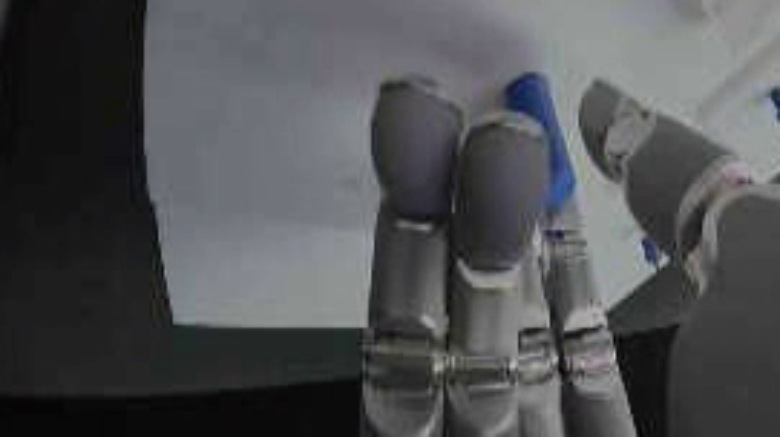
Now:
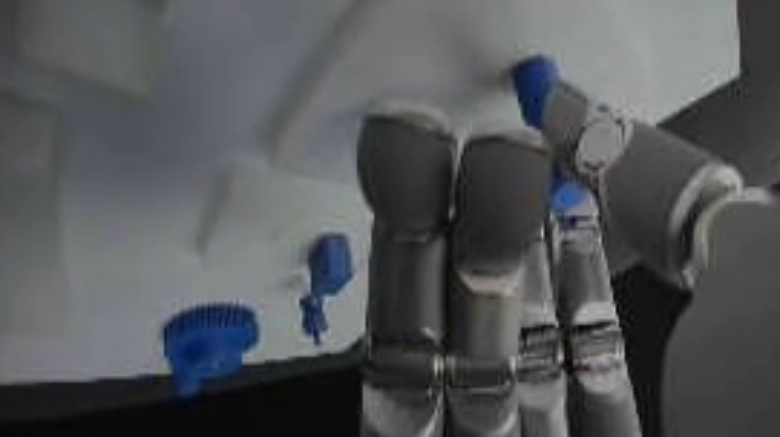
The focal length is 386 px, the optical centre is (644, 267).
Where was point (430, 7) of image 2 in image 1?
out of view
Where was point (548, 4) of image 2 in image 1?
out of view
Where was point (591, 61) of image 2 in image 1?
out of view
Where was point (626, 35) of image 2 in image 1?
out of view
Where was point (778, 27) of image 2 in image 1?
out of view
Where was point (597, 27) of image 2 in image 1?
out of view
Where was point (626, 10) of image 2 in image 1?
out of view
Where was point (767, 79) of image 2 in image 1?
out of view
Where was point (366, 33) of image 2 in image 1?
out of view
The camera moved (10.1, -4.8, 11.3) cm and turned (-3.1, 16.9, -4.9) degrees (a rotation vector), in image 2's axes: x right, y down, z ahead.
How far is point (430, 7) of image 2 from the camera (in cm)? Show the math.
Same point in image 1: out of view, so can't triangulate
Depth by eye ≈ 8.7 cm
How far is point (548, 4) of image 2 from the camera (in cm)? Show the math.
Same point in image 1: out of view, so can't triangulate
Depth by eye ≈ 11.1 cm
